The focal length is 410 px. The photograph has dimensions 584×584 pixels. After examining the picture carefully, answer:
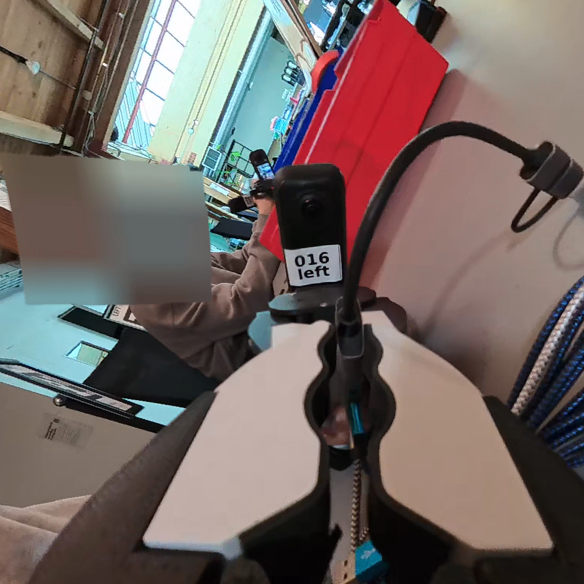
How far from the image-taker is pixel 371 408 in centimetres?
10.4

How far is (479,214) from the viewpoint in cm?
28.0

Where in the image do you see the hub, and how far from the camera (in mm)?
(349, 345), 138 mm

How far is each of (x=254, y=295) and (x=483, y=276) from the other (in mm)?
909

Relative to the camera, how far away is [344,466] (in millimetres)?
279

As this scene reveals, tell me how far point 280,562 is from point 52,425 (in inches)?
188.09

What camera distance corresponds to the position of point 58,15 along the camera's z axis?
4997mm

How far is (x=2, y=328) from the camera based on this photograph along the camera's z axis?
484.5cm

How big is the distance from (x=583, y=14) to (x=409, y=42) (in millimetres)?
223

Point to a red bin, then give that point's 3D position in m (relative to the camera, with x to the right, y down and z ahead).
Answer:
(370, 102), at (0.089, -0.199, 0.469)

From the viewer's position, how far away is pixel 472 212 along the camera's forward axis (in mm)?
291

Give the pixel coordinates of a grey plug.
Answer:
(551, 172)

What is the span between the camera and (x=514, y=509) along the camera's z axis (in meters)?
0.061

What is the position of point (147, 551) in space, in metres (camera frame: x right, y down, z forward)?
(-0.022, 0.040, 0.062)

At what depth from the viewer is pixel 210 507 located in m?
0.068

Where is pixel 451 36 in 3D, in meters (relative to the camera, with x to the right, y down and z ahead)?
(0.206, -0.315, 0.544)
